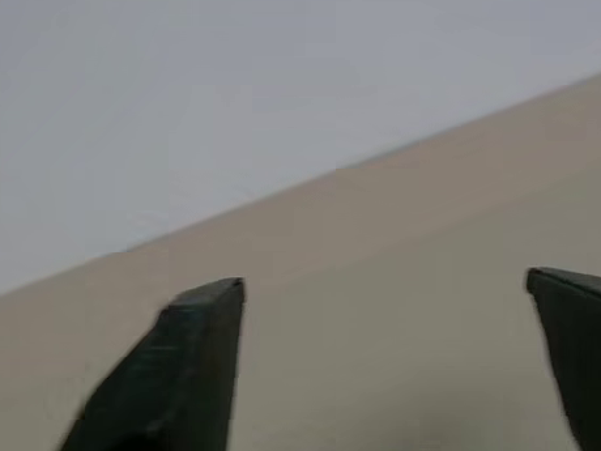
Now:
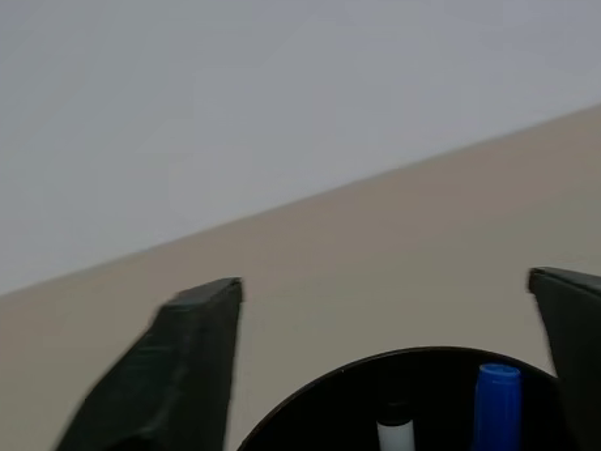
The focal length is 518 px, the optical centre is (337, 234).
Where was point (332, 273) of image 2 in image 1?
[317, 284]
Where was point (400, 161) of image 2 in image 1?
[381, 147]
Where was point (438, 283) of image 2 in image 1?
[424, 295]
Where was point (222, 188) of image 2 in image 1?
[200, 185]
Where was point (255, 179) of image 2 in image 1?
[233, 174]
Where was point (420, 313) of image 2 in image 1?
[406, 331]
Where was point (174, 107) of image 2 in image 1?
[143, 106]
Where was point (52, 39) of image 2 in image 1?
[6, 40]
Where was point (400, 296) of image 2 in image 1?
[386, 310]
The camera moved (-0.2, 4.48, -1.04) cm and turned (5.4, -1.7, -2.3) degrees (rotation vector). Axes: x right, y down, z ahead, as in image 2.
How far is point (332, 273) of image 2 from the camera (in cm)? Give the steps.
In image 1: (317, 284)
Lens distortion: small
Without the rotation = (317, 284) rotated by (-5.4, 1.7, 2.3) degrees = (329, 333)
Parallax in y = 333 − 273 = 60 px
Pixels from centre = 333 − 234 = 99 px
Depth = (focal length × move down − pixels from centre × move ahead) / parallax = (518 × 4.48 − 99 × (-1.04)) / 60 = (2320.64 − (-102.96)) / 60 = 2423.6 / 60 = 40.4 cm
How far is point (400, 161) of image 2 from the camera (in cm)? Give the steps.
In image 1: (381, 147)
Lens distortion: small
Without the rotation = (381, 147) rotated by (-5.4, 1.7, 2.3) degrees = (398, 198)
Parallax in y = 198 − 161 = 37 px
Pixels from centre = 198 − 234 = -36 px
Depth = (focal length × move down − pixels from centre × move ahead) / parallax = (518 × 4.48 − (-36) × (-1.04)) / 37 = (2320.64 − 37.44) / 37 = 2283.2 / 37 = 61.7 cm
